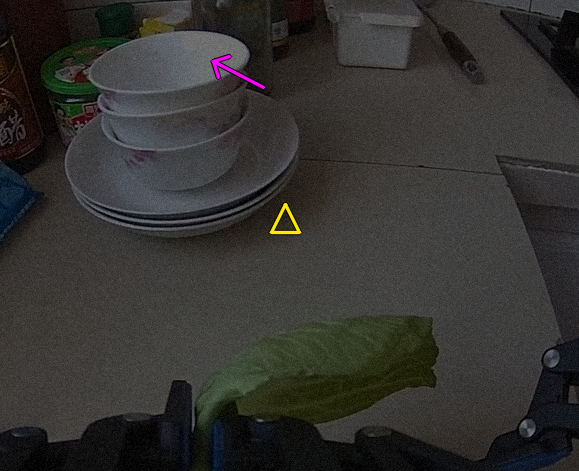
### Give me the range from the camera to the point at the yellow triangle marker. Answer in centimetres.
Maybe 38.6 cm.

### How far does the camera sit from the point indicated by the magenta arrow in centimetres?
Around 35.9 cm.

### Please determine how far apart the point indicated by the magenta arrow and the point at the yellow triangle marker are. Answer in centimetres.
Roughly 12.9 cm.

